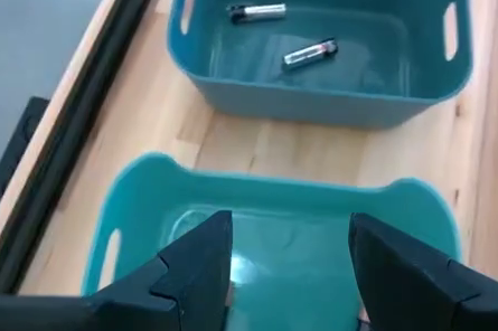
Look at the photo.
From the end effector fingertips to the black-and-copper battery at (x=319, y=51) it is 24cm.
To line up on the lighter teal bin at (x=294, y=308), the camera view shows the gripper should go down.
The axial distance from the jaws to the lighter teal bin at (x=294, y=308) is 12cm.
